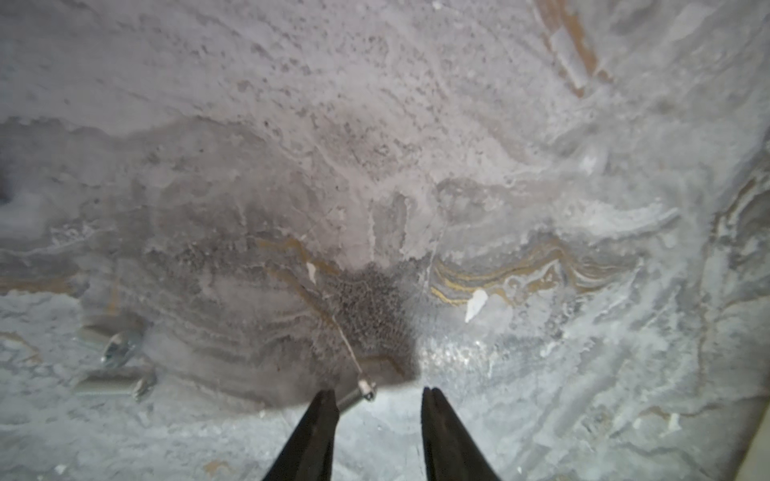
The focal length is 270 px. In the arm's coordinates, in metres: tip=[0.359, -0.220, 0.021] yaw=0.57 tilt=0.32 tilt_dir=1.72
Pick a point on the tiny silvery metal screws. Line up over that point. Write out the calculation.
Tiny silvery metal screws: pixel (368, 393)
Spot straight below the gripper: (376, 384)
Offset right in the image ≈ -0.003 m
Offset up in the image ≈ -0.003 m
Image right, in the arm's axes = (cos(yaw), sin(yaw)) = (cos(0.57), sin(0.57)) = (0.842, 0.540)
Image up, in the arm's axes = (-sin(yaw), cos(yaw)) = (-0.540, 0.842)
Move = offset right × image right + offset up × image up = -0.003 × (0.842, 0.540) + (-0.003) × (-0.540, 0.842) = (-0.001, -0.004) m
New position = tip + move = (0.359, -0.220) + (-0.001, -0.004) = (0.358, -0.224) m
Distance to move = √((-0.001)² + (-0.004)²) = 0.004 m
Lined up before the move (within 0.02 m)? 0.004 < 0.02, so yes
